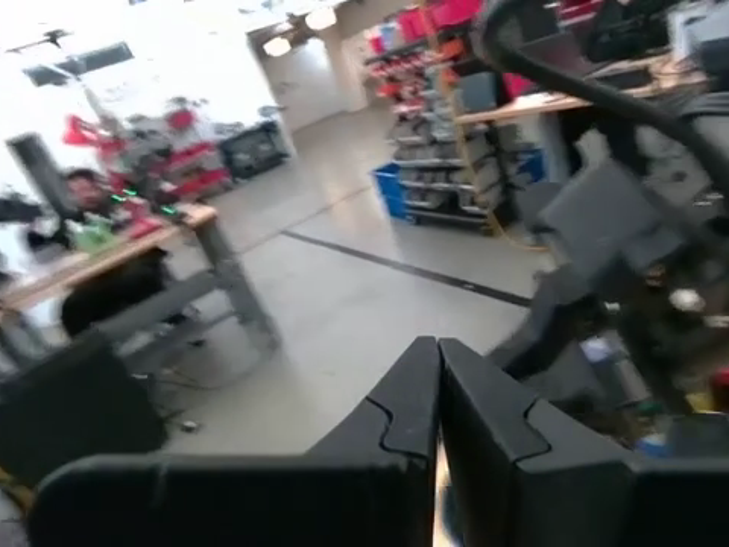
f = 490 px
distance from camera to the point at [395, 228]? 378.4cm
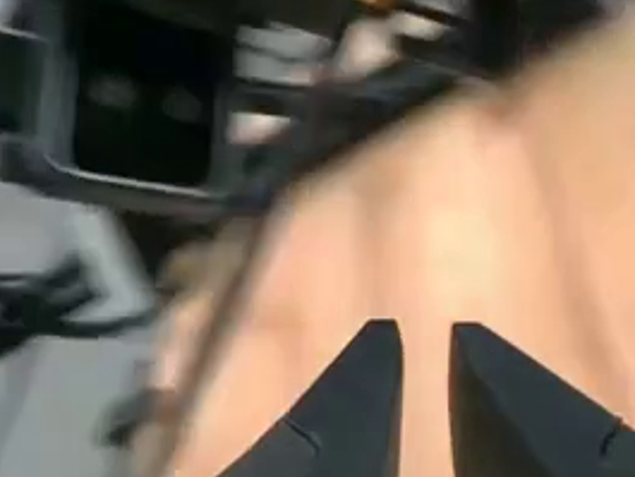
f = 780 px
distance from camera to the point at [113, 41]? 18.8cm
